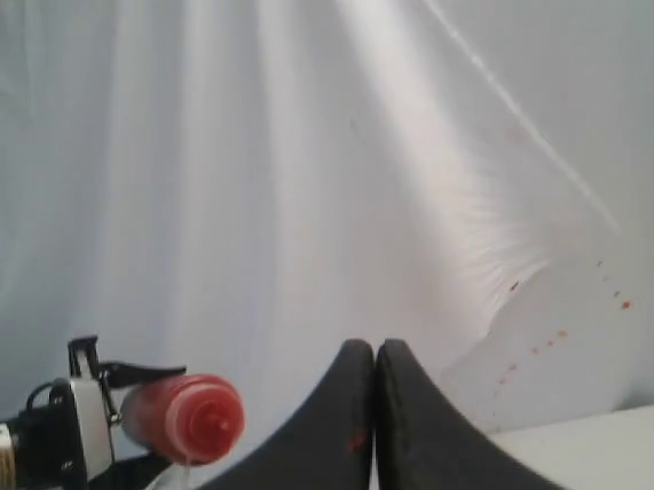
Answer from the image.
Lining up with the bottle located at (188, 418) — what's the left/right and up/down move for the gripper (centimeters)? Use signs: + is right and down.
(-13.8, +20.6)
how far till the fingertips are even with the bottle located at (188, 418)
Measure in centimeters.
27.5
